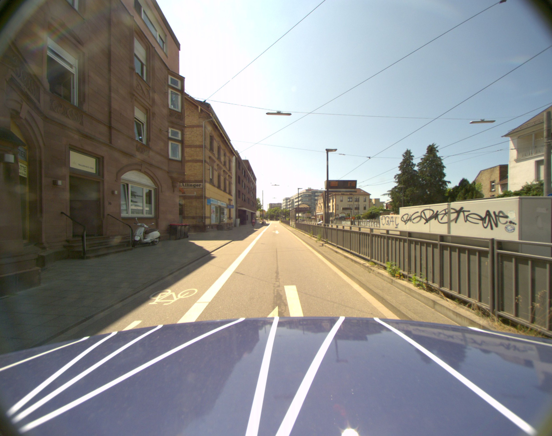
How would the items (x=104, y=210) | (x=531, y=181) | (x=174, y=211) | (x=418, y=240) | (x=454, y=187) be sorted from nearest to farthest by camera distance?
(x=418, y=240)
(x=104, y=210)
(x=174, y=211)
(x=531, y=181)
(x=454, y=187)

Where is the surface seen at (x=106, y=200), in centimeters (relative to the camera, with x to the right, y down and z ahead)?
(-724, -84, 823)

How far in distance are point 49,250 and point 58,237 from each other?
0.54 metres

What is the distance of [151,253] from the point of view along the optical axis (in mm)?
8522

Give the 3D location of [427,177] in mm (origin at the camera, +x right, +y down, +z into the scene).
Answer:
(30739, -8787, 39703)

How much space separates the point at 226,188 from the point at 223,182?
181cm

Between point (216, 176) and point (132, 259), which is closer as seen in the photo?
point (132, 259)

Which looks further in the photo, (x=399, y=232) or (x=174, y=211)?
(x=174, y=211)

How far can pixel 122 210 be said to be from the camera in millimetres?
9577

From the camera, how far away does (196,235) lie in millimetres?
18044

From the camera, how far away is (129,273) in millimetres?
5746

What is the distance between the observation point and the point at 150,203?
45.3 ft

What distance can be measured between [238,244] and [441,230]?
11210mm

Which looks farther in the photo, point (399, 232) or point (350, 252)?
point (350, 252)

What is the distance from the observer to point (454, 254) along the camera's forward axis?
8.87ft

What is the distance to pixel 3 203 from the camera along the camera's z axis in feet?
12.2

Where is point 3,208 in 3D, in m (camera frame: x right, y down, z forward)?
(-5.22, -0.21, 3.70)

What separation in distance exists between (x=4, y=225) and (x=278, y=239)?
1246 centimetres

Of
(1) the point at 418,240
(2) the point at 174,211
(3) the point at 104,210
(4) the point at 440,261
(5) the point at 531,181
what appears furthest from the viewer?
(5) the point at 531,181

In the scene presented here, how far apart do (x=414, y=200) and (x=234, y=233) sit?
37447 mm

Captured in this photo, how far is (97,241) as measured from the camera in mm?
7653

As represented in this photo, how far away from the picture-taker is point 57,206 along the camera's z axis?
20.9 feet

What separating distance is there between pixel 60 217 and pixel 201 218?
543 inches
